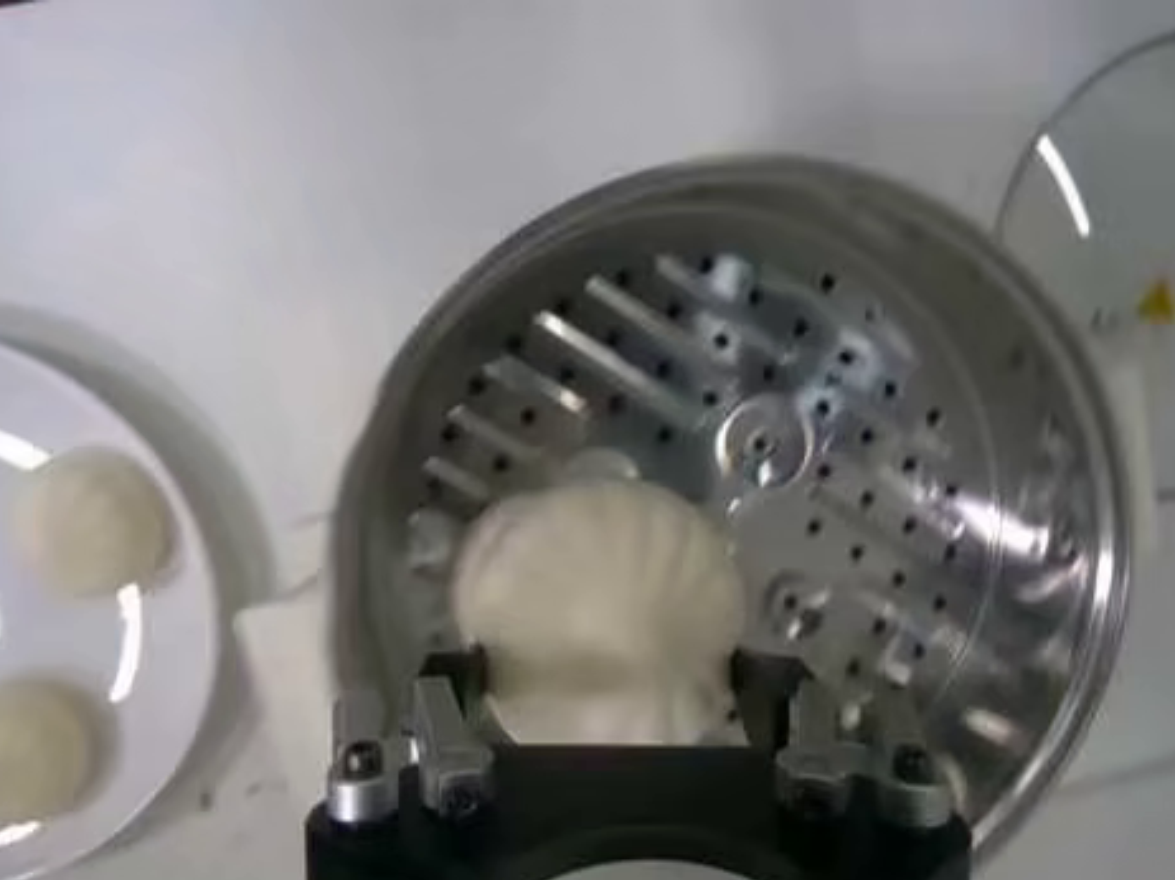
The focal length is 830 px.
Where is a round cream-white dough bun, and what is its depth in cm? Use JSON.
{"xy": [90, 505], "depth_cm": 42.4}
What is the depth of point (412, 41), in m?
0.45
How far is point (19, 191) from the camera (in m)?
0.44
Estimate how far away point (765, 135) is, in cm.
48.7
